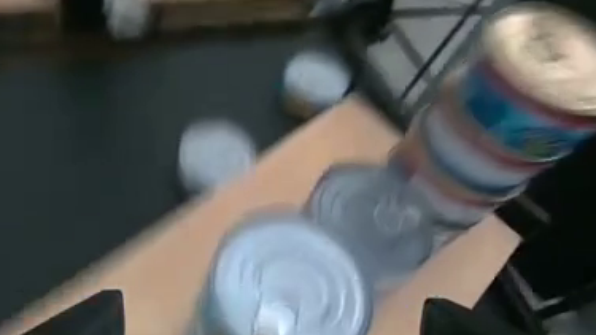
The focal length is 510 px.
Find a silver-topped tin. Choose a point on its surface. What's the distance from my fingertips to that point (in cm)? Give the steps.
Where the fingertips would meet: at (279, 311), depth ≈ 10.9 cm
Silver-topped tin: at (359, 205), depth ≈ 33.3 cm
Forward = object depth - fingertip depth = 33.3 - 10.9 = 22.4 cm
Right of the fingertips ≈ 7.4 cm
Down from the fingertips ≈ -3.1 cm
Straight-line distance = √(forward² + right² + down²) = √(22.4² + 7.4² + (-3.1)²) = 23.8 cm
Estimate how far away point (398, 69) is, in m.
2.126
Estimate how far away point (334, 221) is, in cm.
32.1
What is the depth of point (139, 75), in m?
0.641
